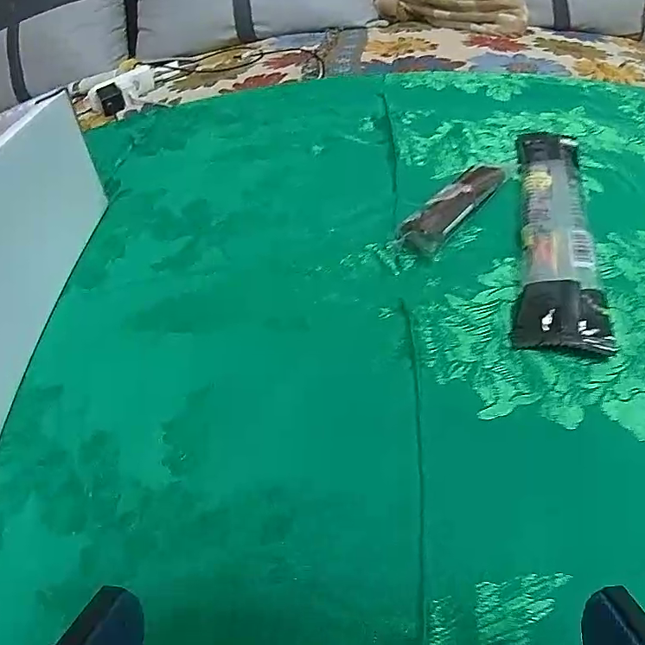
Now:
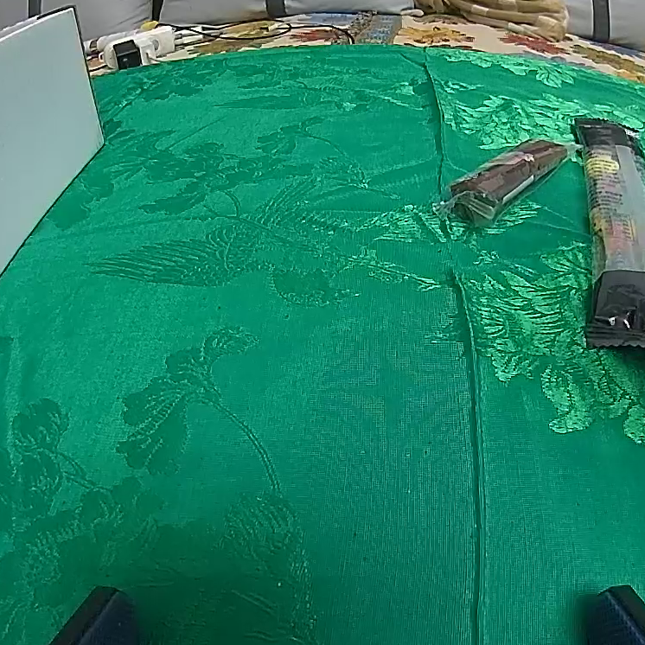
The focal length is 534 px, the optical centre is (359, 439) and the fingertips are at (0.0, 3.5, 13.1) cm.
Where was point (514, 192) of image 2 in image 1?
[454, 223]
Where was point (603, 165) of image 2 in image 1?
[536, 182]
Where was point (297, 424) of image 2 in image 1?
[282, 440]
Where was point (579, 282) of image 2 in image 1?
[509, 294]
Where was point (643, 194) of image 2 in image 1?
[569, 206]
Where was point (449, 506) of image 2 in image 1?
[398, 498]
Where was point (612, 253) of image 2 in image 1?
[535, 267]
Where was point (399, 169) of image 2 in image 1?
[360, 210]
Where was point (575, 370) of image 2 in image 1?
[501, 369]
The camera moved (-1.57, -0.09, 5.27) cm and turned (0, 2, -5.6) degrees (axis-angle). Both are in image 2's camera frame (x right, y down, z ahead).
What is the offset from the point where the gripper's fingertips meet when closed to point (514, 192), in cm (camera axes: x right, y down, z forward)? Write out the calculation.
Match in image 1: (454, 223)
Lens distortion: too large to triangulate
Estimated depth ~ 20.3 cm
Right of the camera ~ 6.6 cm
Down from the camera ~ -10.5 cm
Offset = (right, down, depth) - fingertips = (6.6, -10.5, 20.3) - (0.0, 3.5, 13.1) = (6.6, -14.0, 7.2) cm
Between the fingers? no
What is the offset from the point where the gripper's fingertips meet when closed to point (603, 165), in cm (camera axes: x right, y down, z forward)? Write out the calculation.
Match in image 1: (536, 182)
Lens distortion: too large to triangulate
Estimated depth ~ 22.6 cm
Right of the camera ~ 12.5 cm
Down from the camera ~ -14.0 cm
Offset = (right, down, depth) - fingertips = (12.5, -14.0, 22.6) - (0.0, 3.5, 13.1) = (12.5, -17.5, 9.5) cm
Between the fingers? no
